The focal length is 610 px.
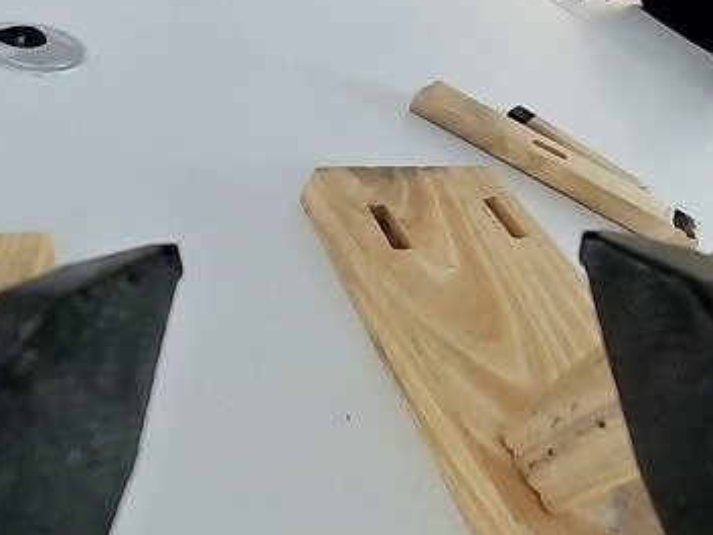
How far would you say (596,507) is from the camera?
0.757ft

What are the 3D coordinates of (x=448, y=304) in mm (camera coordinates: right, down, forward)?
(43, 17, 289)

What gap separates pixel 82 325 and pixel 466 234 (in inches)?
10.90

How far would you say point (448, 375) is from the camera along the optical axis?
0.259 meters

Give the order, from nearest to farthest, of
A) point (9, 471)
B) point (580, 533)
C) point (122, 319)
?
1. point (9, 471)
2. point (122, 319)
3. point (580, 533)

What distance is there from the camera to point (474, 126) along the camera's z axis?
453mm

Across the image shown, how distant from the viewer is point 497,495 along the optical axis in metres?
0.227

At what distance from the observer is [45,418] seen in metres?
0.064

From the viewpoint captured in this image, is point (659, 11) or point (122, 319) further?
point (659, 11)

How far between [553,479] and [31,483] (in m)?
0.198

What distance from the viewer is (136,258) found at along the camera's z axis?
0.287 ft

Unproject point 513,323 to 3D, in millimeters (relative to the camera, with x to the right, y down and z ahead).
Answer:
(74, 26, 291)

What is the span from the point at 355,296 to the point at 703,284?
0.231m

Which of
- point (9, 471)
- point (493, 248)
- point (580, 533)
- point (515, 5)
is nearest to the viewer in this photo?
point (9, 471)

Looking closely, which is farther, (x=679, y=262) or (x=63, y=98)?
(x=63, y=98)

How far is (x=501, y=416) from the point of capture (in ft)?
0.823

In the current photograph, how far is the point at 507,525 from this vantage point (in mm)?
222

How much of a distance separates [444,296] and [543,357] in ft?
0.168

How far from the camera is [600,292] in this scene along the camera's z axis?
0.311 feet

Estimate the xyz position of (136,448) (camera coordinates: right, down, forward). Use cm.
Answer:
(-3.0, 2.5, 8.6)

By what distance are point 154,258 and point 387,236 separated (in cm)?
23.5

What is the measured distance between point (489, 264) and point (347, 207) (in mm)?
80

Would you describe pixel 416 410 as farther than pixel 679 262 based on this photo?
Yes
